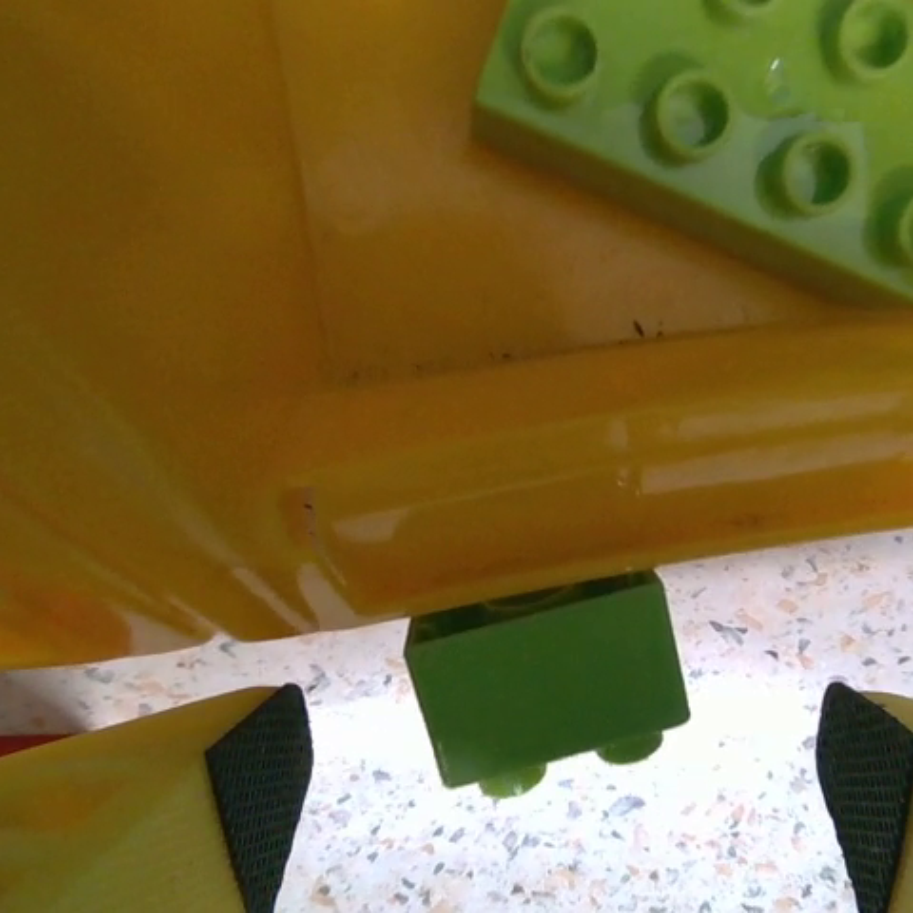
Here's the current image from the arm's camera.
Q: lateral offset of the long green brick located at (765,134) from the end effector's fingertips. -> The lateral offset of the long green brick located at (765,134) from the gripper fingertips is 0.023 meters to the right.
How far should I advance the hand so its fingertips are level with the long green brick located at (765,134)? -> The fingertips would draw level with the long green brick located at (765,134) after a forward move of 0.028 meters.
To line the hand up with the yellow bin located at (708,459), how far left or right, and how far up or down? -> The lateral and vertical move bringing the gripper in line with the yellow bin located at (708,459) is 0.014 meters to the right and 0.039 meters up.
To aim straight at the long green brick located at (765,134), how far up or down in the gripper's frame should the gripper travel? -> In the gripper frame, the vertical correction needed to align with the long green brick located at (765,134) is 0.067 meters up.
